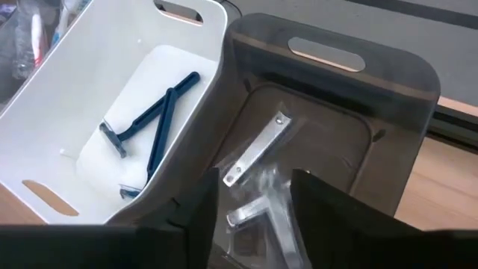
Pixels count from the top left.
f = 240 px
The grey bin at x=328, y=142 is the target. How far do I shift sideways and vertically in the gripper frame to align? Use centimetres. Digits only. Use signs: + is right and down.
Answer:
(6.9, 2.4)
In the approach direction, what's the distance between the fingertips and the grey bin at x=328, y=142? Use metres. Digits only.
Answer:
0.100
